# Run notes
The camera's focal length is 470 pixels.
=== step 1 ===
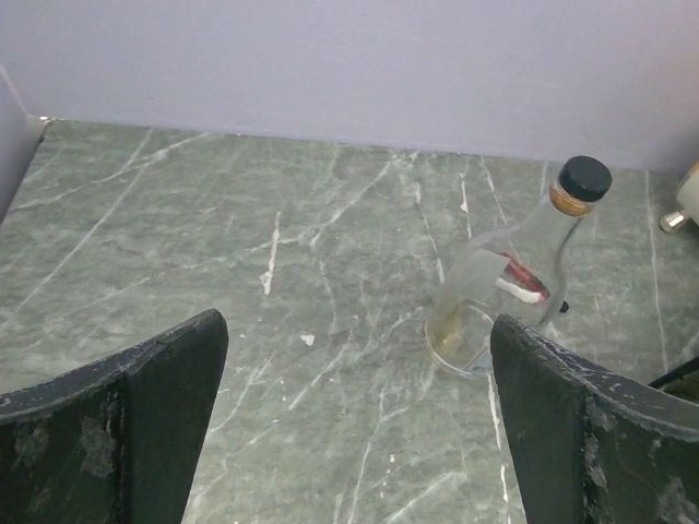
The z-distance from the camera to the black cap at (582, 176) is 26.2 centimeters.
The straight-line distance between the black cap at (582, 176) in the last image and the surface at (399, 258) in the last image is 27.6 centimeters.
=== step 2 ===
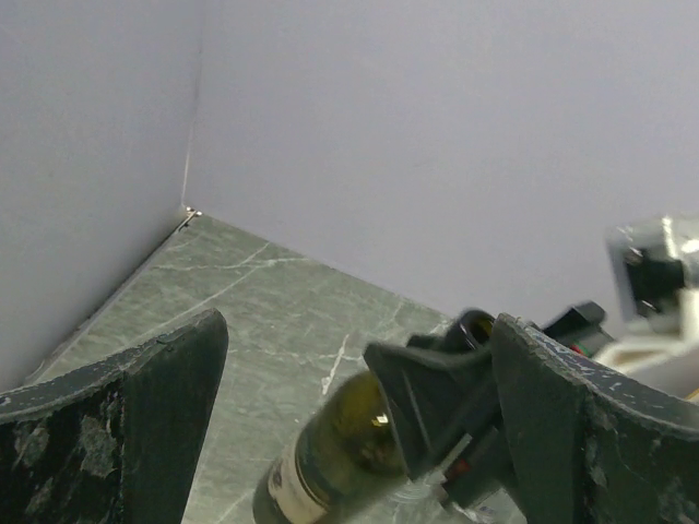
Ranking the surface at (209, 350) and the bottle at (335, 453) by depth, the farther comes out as the bottle at (335, 453).
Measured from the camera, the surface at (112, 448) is 8.6 centimeters away.
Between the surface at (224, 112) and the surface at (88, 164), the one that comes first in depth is the surface at (88, 164).
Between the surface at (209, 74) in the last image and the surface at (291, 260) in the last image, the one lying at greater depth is the surface at (291, 260) in the last image.
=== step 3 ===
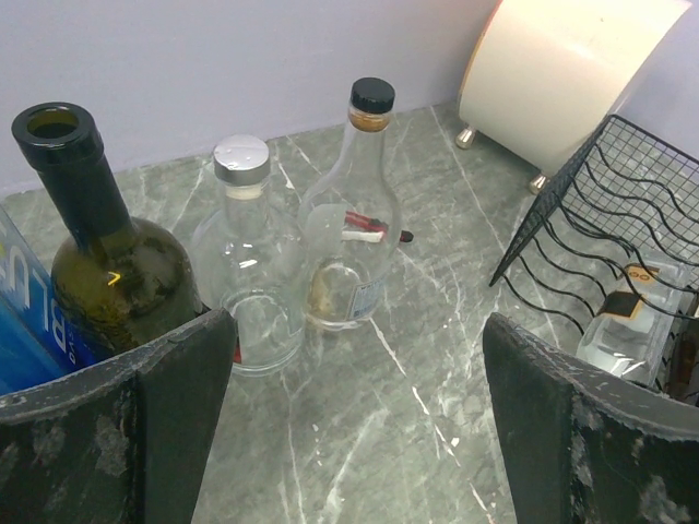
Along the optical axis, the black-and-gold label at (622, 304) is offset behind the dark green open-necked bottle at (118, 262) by 19.8 centimeters.
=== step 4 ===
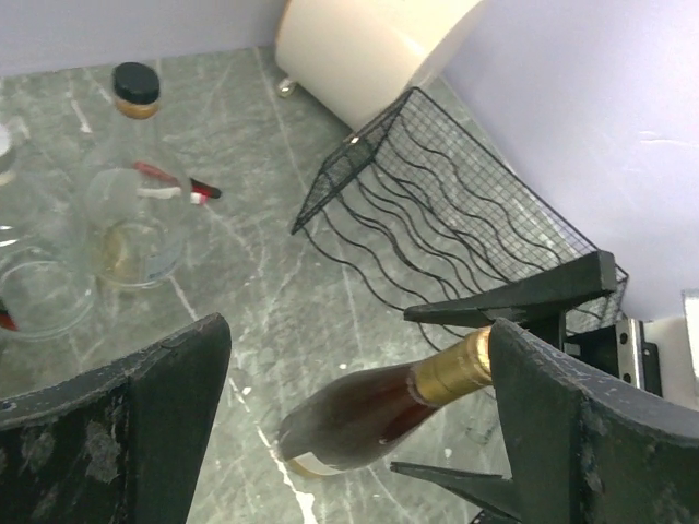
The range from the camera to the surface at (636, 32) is 65.0 centimeters.
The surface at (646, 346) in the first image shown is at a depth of 49.0 centimeters.
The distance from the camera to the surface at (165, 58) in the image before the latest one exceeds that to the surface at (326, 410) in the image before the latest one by 8.0 centimeters.
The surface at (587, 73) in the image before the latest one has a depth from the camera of 48.9 centimeters.
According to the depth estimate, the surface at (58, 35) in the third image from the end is 38.1 centimeters from the camera.
